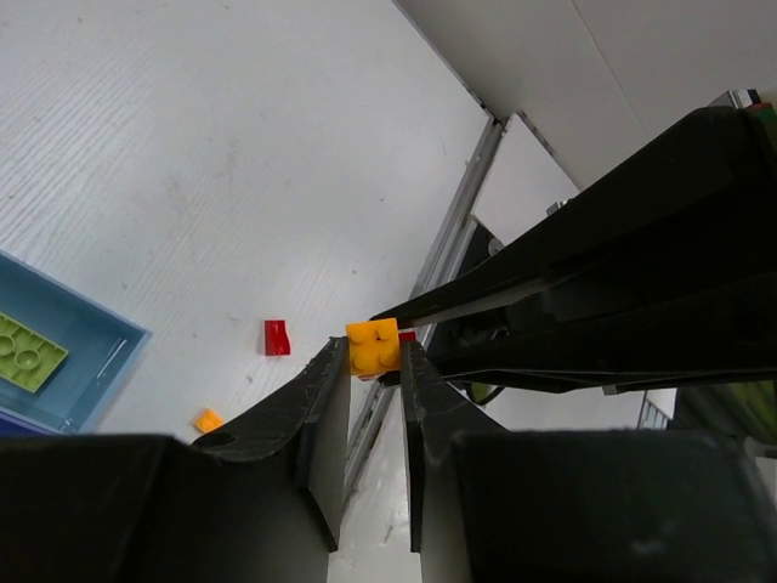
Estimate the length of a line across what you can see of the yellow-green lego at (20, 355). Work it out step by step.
Real size: about 3.2 cm
Edge pixels: (7, 379), (34, 332)
Size in pixels = sqrt((34 - 7)^2 + (379 - 332)^2) = 54 px
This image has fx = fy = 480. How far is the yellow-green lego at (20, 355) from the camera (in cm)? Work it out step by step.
Distance from the camera = focal length * real size / size in pixels = 480 * 3.2 / 54 = 28.4 cm
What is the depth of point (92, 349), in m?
0.336
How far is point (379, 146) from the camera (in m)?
0.522
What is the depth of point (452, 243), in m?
0.571
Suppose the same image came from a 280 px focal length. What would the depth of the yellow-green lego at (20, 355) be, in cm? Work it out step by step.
Distance from the camera = focal length * real size / size in pixels = 280 * 3.2 / 54 = 16.6 cm
